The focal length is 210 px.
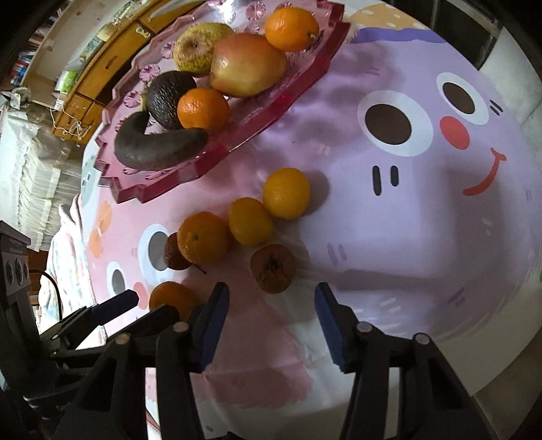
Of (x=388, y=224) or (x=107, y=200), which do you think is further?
(x=107, y=200)

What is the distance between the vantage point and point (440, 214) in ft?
0.379

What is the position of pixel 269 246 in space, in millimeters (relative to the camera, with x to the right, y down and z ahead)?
(-1, 9, 137)

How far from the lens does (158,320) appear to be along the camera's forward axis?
4.30 inches

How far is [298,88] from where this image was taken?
83 millimetres

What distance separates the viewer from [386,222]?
13.0 cm

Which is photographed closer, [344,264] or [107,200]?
[344,264]

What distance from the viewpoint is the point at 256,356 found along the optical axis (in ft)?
0.514

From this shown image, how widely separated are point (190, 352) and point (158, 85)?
0.223 metres

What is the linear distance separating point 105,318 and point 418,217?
0.908 ft

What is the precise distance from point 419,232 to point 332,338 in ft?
0.330

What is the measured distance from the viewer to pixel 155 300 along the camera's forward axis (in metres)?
0.149

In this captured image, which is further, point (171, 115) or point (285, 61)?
point (171, 115)

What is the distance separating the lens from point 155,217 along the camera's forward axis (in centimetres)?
20.2

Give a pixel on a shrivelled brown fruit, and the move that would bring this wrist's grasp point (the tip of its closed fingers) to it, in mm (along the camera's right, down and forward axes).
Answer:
[272, 268], offset (-1, -14, 1)

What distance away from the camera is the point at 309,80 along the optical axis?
0.080m

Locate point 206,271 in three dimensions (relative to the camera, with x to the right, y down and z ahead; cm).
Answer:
(-5.8, 3.4, 17.5)

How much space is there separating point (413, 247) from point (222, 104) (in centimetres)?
18.1
